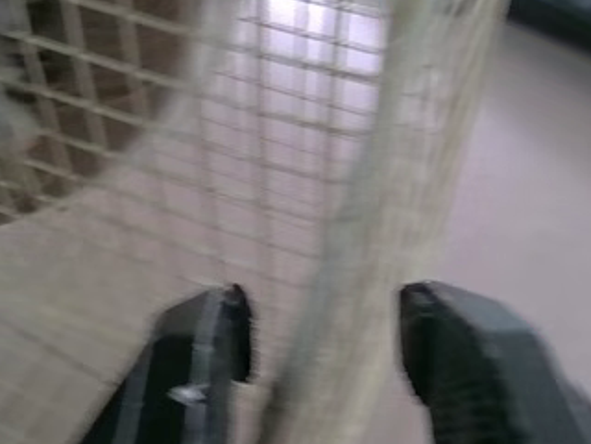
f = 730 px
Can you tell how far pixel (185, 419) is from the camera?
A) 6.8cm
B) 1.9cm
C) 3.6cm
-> A
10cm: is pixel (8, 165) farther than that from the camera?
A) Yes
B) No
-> A
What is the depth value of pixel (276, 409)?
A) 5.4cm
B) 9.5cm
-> B
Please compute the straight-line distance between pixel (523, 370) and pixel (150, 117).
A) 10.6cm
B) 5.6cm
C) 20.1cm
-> A
